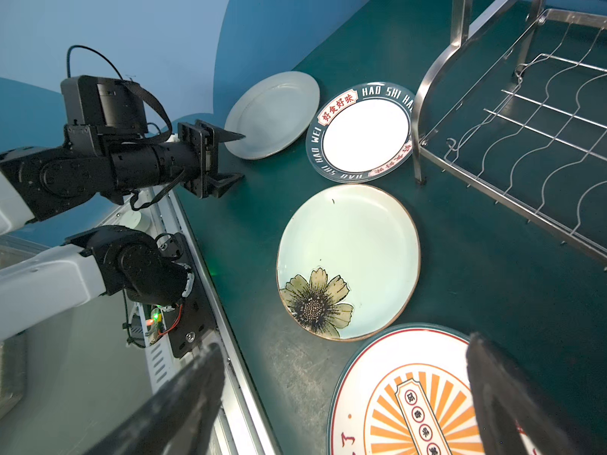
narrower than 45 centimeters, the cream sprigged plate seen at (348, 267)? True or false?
true
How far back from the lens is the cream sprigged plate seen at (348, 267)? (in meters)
0.353 meters
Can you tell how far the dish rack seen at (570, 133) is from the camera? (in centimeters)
32.5 centimeters
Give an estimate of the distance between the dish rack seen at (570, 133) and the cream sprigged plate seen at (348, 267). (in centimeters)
32.8 centimeters
